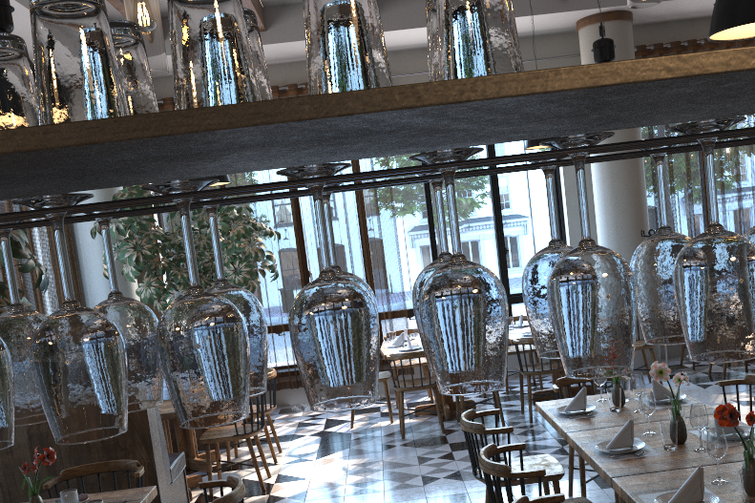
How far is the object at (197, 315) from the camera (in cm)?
75.9
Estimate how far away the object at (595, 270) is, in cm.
77.2
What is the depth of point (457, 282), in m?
0.728
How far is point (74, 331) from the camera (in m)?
0.716
